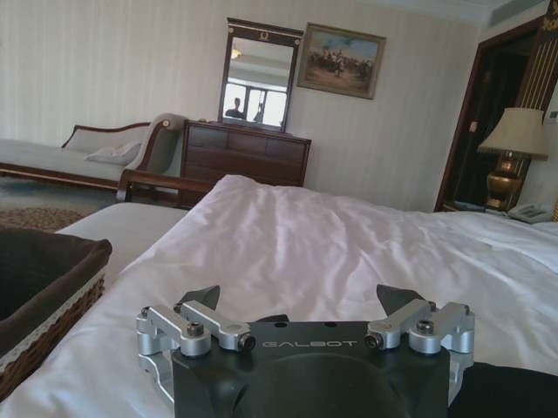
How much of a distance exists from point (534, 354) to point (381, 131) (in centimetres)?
333.1

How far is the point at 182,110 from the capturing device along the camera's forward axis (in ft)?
11.421

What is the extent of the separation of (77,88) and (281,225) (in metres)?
3.369

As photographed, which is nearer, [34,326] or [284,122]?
[34,326]

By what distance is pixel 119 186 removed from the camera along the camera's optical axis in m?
1.699

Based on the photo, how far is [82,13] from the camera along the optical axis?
10.588 ft

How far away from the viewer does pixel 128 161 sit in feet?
9.581

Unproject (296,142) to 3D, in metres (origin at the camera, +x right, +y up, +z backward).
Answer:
(0.143, 0.653, -3.150)

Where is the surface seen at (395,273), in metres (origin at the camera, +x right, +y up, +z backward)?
(0.256, -0.134, -0.766)

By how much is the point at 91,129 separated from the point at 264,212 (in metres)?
3.008

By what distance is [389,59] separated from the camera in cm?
345.6

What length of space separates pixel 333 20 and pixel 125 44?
2.042 meters

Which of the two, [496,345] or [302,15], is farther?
[302,15]

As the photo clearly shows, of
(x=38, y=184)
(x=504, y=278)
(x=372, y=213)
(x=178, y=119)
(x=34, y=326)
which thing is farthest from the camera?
(x=38, y=184)

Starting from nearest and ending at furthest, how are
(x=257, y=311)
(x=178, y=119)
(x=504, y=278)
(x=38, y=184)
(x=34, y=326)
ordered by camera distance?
(x=34, y=326) < (x=257, y=311) < (x=504, y=278) < (x=178, y=119) < (x=38, y=184)

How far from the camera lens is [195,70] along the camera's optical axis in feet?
11.153

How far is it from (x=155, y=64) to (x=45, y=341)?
3.518m

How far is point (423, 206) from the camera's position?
379.9 cm

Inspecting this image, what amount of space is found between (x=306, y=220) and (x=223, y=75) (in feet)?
9.080

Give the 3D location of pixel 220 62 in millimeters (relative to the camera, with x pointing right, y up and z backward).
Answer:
(-595, 1501, -3391)

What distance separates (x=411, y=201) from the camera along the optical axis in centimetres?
377.9

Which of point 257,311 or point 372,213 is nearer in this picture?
point 257,311

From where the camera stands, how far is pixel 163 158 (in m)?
3.194
